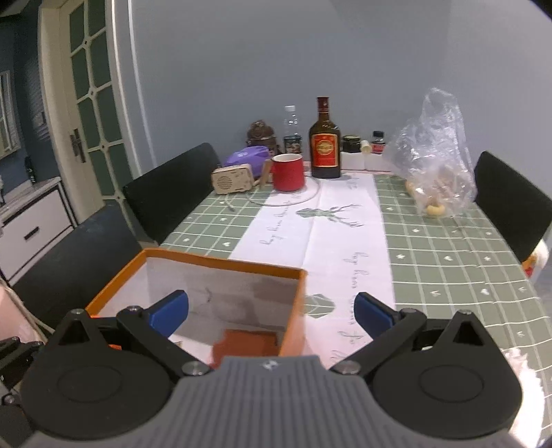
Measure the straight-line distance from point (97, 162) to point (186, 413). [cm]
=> about 178.3 centimeters
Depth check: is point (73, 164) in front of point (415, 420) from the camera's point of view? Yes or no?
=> no
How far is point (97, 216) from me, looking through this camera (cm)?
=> about 43.0 centimeters
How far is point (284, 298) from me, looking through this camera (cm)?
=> about 28.1 centimeters
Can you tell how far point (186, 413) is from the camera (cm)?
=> about 3.7 centimeters
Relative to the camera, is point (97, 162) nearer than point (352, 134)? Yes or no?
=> no
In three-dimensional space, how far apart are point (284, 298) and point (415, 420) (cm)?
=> about 25.1 centimeters
